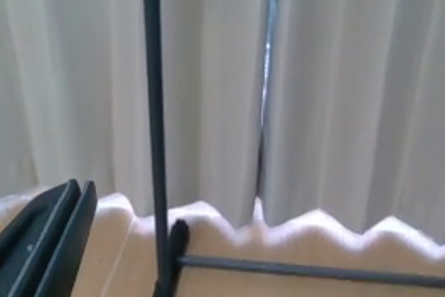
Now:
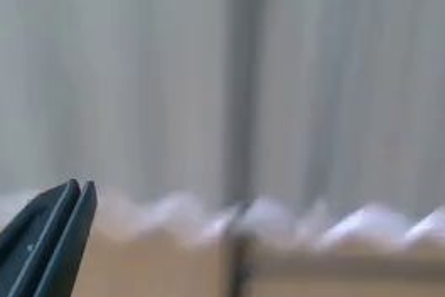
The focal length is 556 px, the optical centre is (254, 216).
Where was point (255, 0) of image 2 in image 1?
out of view
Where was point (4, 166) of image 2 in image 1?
out of view
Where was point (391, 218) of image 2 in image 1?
[338, 223]
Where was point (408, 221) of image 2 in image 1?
[355, 227]
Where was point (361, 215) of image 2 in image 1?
[307, 218]
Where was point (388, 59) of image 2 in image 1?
[328, 57]
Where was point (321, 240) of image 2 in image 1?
[262, 243]
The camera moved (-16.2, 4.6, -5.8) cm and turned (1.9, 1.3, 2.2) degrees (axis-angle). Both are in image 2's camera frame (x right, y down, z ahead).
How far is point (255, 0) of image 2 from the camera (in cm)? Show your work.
Same point in image 1: out of view, so can't triangulate
Estimated depth ≈ 105.7 cm
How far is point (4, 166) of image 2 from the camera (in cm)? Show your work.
Same point in image 1: out of view, so can't triangulate
Estimated depth ≈ 129.3 cm
